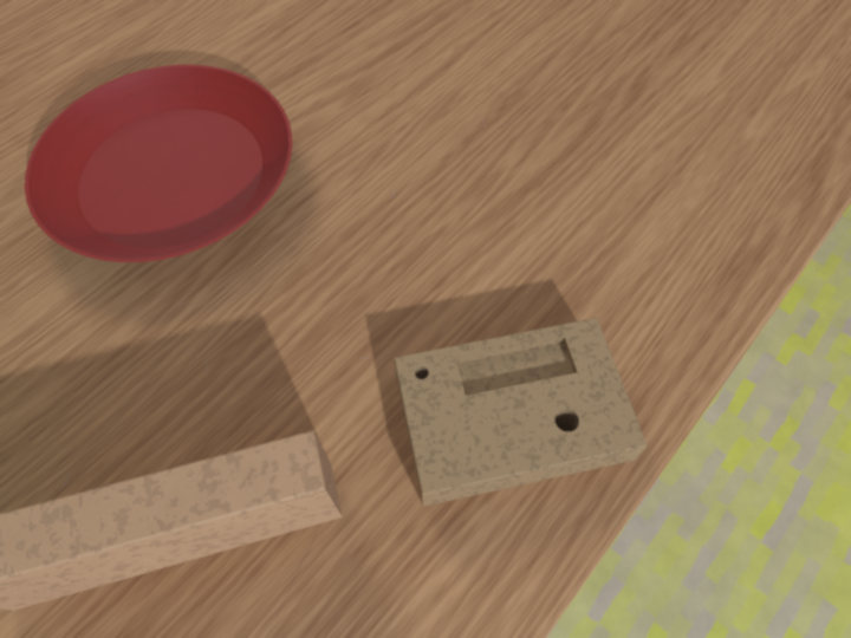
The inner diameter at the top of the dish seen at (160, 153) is 12.8 centimeters.
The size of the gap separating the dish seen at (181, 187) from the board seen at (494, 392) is 9.9 centimeters.
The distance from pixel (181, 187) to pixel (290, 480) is 18.5 centimeters.
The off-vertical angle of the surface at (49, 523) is 90°.
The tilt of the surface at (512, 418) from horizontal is 0°.
